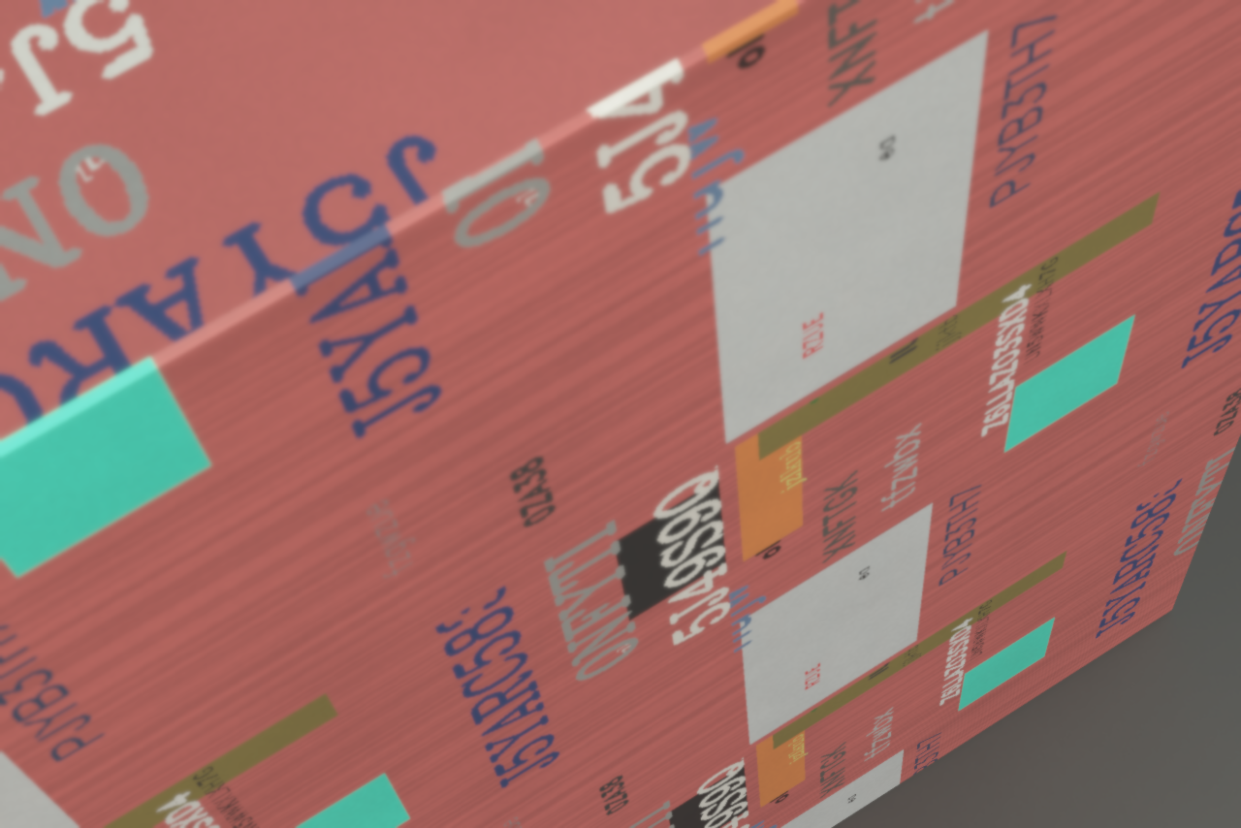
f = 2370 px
> Which is at a greater distance from the camera, the spot at pixel (323, 807) or the spot at pixel (980, 641)?
It's the spot at pixel (980, 641).
> how far apart the spot at pixel (980, 641) and the spot at pixel (323, 807)
They're about 147mm apart.
> The spot at pixel (300, 165) to the spot at pixel (881, 593), how far?
It's about 170mm.
> From the camera's point of view, is the spot at pixel (353, 607) more than 140mm away? Write 1 for yes and 0 for no.
1
> I need to know if the spot at pixel (300, 165) is closer than 100mm to the camera. Write 1 for yes and 0 for no.
0
> So how far away from us is the spot at pixel (90, 390) in this picture?
Roughly 189mm from the viewpoint.
> Could you estimate how far the spot at pixel (881, 593) is from the camera?
The spot at pixel (881, 593) sits about 347mm away.
